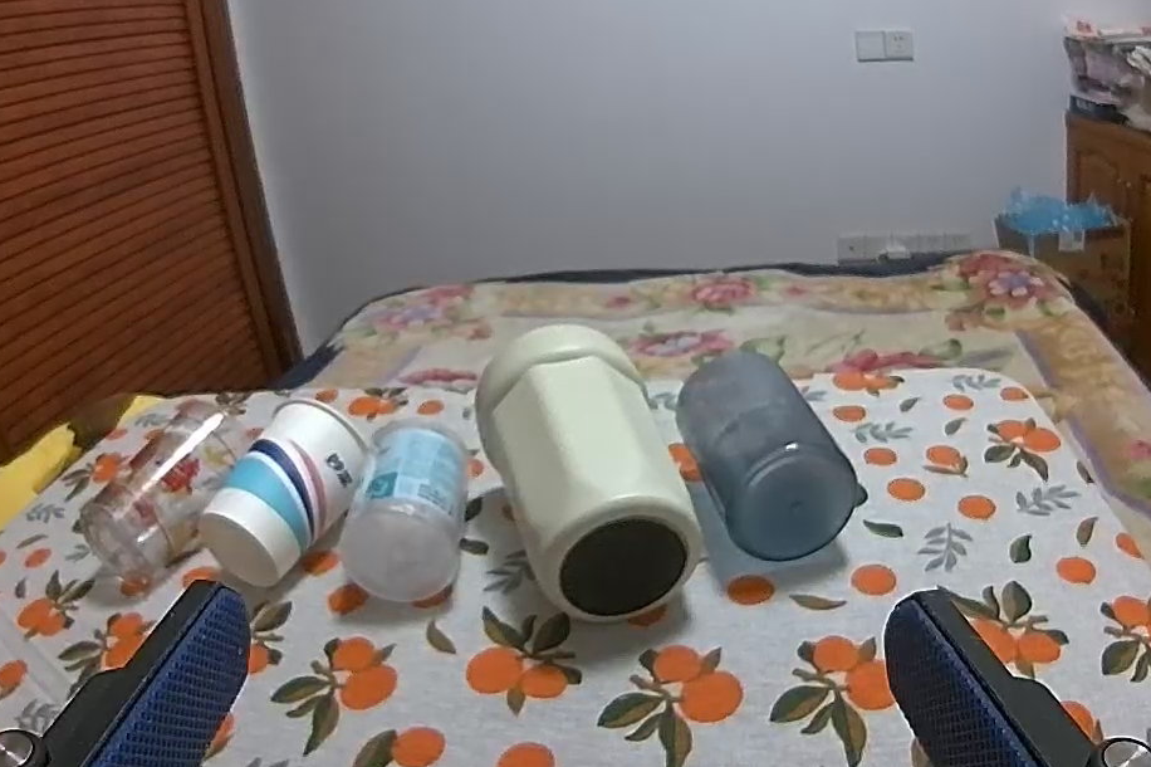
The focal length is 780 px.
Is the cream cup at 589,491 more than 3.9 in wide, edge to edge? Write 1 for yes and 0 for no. 0
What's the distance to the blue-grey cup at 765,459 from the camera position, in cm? 32.3
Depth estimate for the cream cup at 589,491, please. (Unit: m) 0.296
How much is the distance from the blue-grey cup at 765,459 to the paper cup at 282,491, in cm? 22.9
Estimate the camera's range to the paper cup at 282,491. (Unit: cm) 35.9
